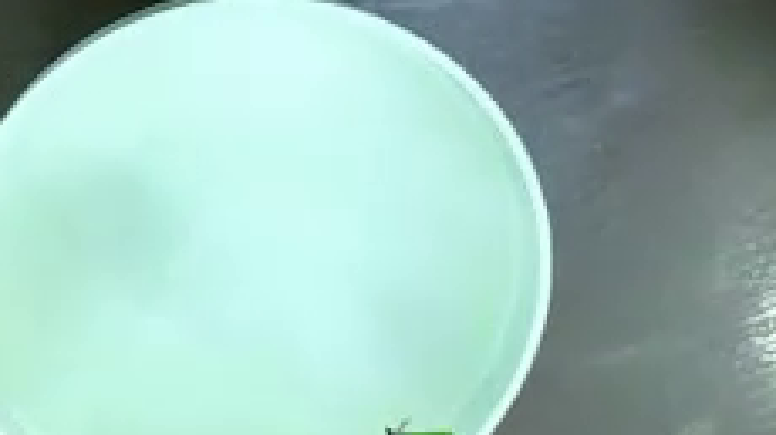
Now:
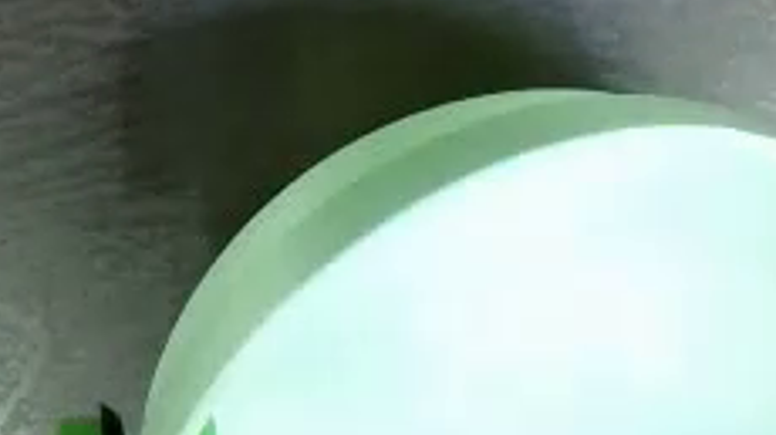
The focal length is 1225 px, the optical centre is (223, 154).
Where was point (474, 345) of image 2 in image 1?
[276, 247]
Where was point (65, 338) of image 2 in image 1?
out of view
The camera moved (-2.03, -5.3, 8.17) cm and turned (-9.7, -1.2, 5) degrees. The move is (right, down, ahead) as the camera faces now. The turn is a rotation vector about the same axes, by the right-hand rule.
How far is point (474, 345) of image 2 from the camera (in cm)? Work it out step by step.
Same point in image 1: (276, 247)
Lens distortion: small
Corrected for the turn = (276, 247) rotated by (9.7, 1.2, -5) degrees = (301, 33)
Shift in y = 33 - 345 = -312 px
Pixels from centre = 33 - 154 = -121 px
Depth = (focal length * move down - pixels from centre * move ahead) / shift = (1225 * (-5.3) - (-121) * 8.17) / (-312) = (-6492.5 - (-988.57)) / (-312) = -5503.93 / (-312) = 17.6 cm
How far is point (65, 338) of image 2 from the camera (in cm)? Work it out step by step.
Same point in image 1: out of view, so can't triangulate
Estimated depth ~ 19.2 cm
